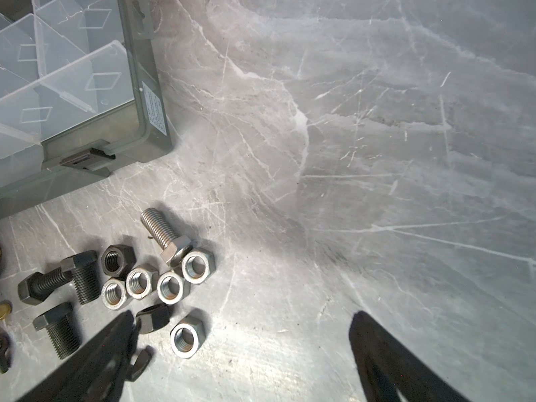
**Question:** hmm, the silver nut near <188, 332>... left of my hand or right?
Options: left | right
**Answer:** left

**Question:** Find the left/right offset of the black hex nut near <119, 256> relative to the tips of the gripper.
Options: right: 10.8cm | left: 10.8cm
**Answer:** left: 10.8cm

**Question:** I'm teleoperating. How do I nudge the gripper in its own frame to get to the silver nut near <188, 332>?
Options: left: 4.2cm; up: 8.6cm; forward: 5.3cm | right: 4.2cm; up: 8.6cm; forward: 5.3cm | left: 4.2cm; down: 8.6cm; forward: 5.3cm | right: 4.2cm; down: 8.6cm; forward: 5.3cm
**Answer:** left: 4.2cm; down: 8.6cm; forward: 5.3cm

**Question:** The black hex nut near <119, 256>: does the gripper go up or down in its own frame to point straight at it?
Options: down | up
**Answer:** down

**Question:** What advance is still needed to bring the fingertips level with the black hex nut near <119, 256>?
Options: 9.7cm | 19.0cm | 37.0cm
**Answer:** 9.7cm

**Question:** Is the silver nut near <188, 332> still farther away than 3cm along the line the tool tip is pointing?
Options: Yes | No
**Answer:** Yes

